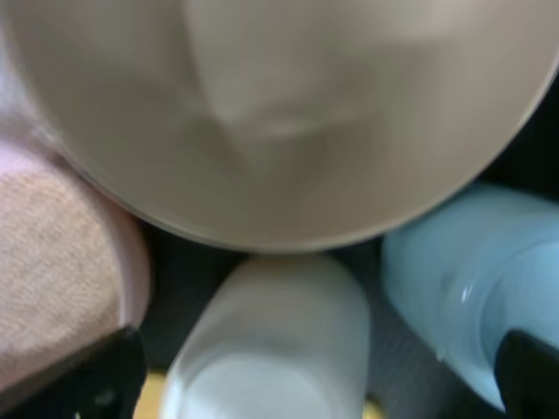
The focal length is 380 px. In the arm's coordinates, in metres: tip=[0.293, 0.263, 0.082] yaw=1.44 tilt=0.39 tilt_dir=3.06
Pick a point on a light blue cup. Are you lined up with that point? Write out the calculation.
Light blue cup: at (508, 262)
Where the gripper would land: (323, 284)
Gap right in the picture ~ 0.051 m
Gap up in the picture ~ 0.021 m
Picture right, in the arm's axes = (cos(yaw), sin(yaw)) = (cos(1.44), sin(1.44)) = (0.130, 0.991)
Picture up, in the arm's axes = (-sin(yaw), cos(yaw)) = (-0.991, 0.130)
Move = gap right * picture right + gap up * picture up = 0.051 * (0.130, 0.991) + 0.021 * (-0.991, 0.130) = (-0.014, 0.053) m
Target = tip + move = (0.293, 0.263) + (-0.014, 0.053) = (0.279, 0.316) m
Distance to move = sqrt((-0.014)**2 + 0.053**2) = 0.055 m
Lined up (within 0.02 m)? 0.055 >= 0.02, so no
